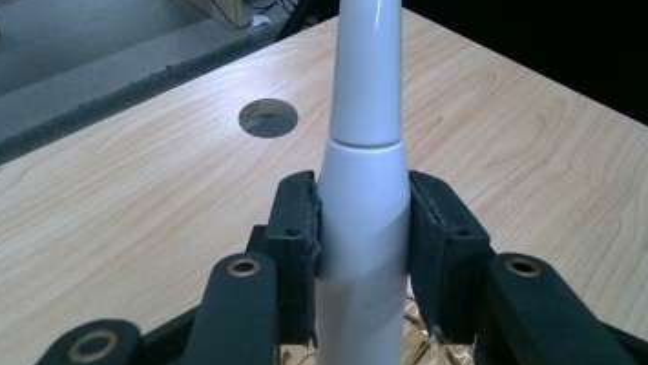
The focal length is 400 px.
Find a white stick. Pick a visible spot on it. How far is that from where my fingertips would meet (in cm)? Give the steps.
Where the fingertips would meet: at (353, 208), depth ≈ 11.4 cm
White stick: at (364, 177), depth ≈ 8.8 cm
Forward = object depth - fingertip depth = 8.8 - 11.4 = -2.6 cm
Right of the fingertips ≈ 0.0 cm
Down from the fingertips ≈ -0.9 cm
Straight-line distance = √(forward² + right² + down²) = √((-2.6)² + 0.0² + (-0.9)²) = 2.8 cm
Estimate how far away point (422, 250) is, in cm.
8.8
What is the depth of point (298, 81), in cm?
36.7
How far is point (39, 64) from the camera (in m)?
1.324
